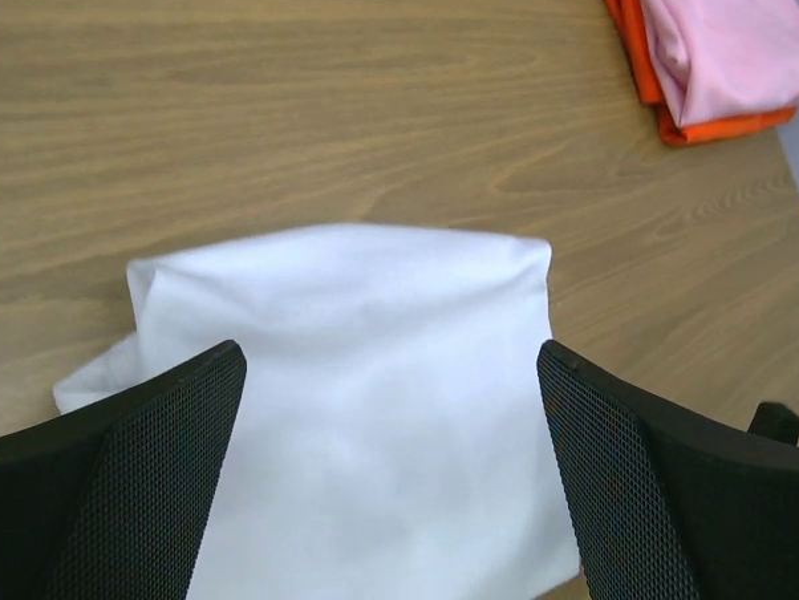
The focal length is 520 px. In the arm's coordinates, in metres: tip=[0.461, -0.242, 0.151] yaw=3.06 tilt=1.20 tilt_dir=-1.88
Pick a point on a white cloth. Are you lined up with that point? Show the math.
White cloth: pixel (389, 474)
Spot straight below the gripper: (283, 380)
Gap right in the picture ≈ 0.053 m
Gap up in the picture ≈ -0.043 m
Picture right, in the arm's axes = (cos(yaw), sin(yaw)) = (cos(3.06), sin(3.06)) = (-0.997, 0.082)
Picture up, in the arm's axes = (-sin(yaw), cos(yaw)) = (-0.082, -0.997)
Move = gap right × picture right + gap up × picture up = 0.053 × (-0.997, 0.082) + (-0.043) × (-0.082, -0.997) = (-0.049, 0.047) m
New position = tip + move = (0.461, -0.242) + (-0.049, 0.047) = (0.412, -0.195) m
Distance to move = √((-0.049)² + 0.047²) = 0.068 m
Lined up (within 0.02 m)? 0.068 ≥ 0.02, so no
